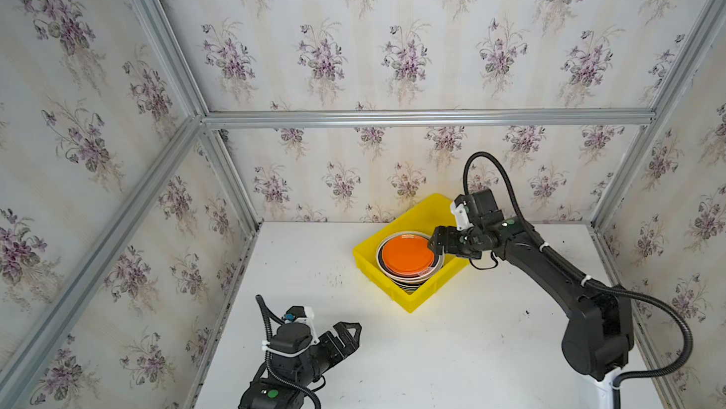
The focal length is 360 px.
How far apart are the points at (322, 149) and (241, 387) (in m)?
0.749
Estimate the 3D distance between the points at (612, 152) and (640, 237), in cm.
26.8
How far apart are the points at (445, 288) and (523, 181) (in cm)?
44.1
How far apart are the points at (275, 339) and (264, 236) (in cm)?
70.9
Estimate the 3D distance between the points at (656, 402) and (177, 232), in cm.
123.6
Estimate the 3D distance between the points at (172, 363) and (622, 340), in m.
0.952
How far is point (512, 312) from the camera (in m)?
1.018
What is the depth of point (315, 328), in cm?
74.0
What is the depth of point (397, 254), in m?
1.043
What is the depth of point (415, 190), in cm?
120.3
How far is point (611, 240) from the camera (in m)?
1.234
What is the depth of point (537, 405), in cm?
85.9
